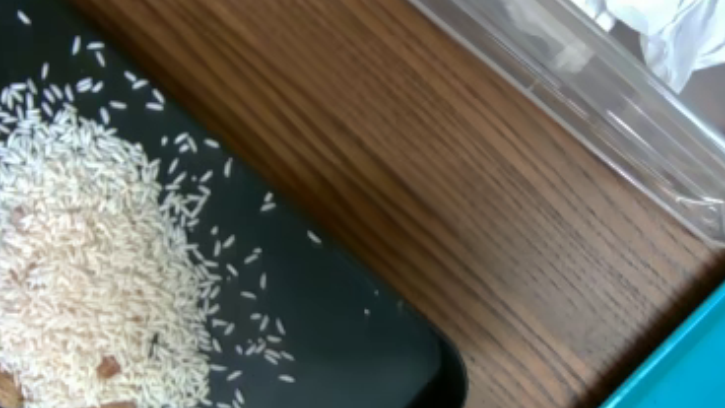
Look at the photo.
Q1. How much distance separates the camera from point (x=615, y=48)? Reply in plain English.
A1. Point (x=615, y=48) is at a depth of 0.168 m.

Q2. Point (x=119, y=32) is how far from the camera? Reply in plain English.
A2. The depth at point (x=119, y=32) is 0.296 m.

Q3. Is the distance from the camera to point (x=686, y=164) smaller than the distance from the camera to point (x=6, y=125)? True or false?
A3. True

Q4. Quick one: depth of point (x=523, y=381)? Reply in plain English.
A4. In this image, the depth of point (x=523, y=381) is roughly 0.275 m.

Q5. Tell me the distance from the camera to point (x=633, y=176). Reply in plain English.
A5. The distance between the lens and point (x=633, y=176) is 0.266 m.

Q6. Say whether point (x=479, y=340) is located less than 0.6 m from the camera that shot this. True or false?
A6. True

